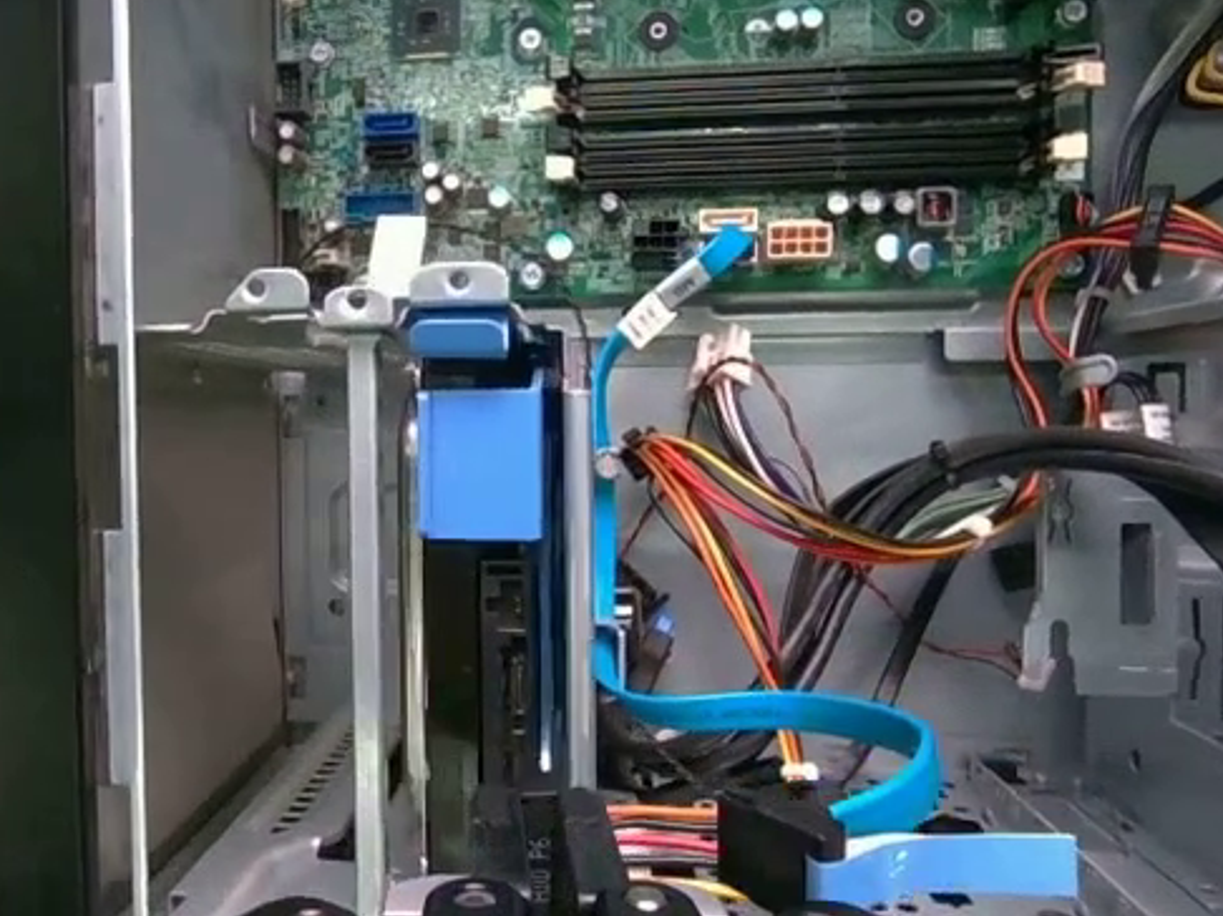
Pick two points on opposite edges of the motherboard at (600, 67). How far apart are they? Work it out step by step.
Physical size ~ 23.6 cm
Endpoints: (278, 67), (1100, 67)
Size in the image = 1100 - 278 = 822 px
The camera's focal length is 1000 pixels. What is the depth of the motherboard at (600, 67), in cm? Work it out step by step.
Depth = focal length * physical size / size in the image = 1000 * 23.6 / 822 = 28.7 cm
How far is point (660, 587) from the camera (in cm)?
32.1
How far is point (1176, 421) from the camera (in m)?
0.249
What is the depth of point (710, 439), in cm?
30.5
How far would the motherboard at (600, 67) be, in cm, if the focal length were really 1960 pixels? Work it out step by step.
Depth = focal length * physical size / size in the image = 1960 * 23.6 / 822 = 56.3 cm
